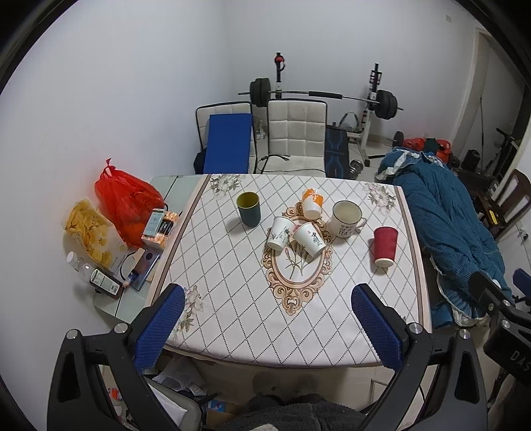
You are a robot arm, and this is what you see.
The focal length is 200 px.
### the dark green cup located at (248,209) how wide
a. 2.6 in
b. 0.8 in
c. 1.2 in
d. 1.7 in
a. 2.6 in

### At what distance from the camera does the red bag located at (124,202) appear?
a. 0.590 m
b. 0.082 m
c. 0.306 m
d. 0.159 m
a. 0.590 m

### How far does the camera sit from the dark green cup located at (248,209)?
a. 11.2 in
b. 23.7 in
b. 23.7 in

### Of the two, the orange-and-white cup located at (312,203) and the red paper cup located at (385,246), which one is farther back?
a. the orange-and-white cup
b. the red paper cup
a. the orange-and-white cup

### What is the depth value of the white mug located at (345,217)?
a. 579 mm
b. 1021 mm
a. 579 mm

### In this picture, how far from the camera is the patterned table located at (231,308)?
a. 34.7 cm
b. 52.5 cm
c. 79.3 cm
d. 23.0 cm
b. 52.5 cm

